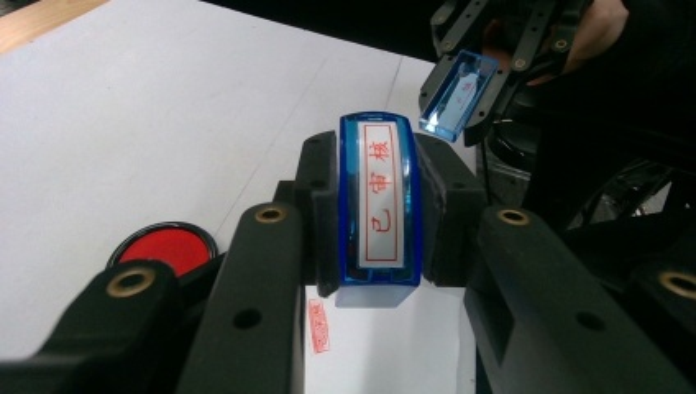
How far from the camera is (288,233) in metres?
0.072

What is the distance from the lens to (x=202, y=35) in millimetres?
451

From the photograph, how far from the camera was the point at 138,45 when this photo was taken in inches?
16.34

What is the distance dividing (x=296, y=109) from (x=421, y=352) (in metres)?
0.266

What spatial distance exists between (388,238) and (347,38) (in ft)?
1.965

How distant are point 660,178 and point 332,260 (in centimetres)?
88.0

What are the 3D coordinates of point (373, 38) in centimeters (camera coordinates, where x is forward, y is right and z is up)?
(60.2, 4.3, 26.9)

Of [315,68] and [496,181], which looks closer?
[315,68]

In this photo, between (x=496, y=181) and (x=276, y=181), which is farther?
(x=496, y=181)

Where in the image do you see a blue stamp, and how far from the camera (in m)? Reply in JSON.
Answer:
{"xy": [378, 201], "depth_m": 0.085}

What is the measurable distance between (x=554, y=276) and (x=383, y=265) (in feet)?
0.128

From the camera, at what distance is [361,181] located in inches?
3.33

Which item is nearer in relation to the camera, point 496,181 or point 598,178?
point 598,178

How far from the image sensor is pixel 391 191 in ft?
0.280

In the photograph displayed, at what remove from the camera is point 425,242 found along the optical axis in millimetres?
92

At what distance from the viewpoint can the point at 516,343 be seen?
0.062 m

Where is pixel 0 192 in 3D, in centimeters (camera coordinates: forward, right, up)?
(26.2, -25.6, 0.3)

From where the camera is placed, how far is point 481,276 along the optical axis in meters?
0.080
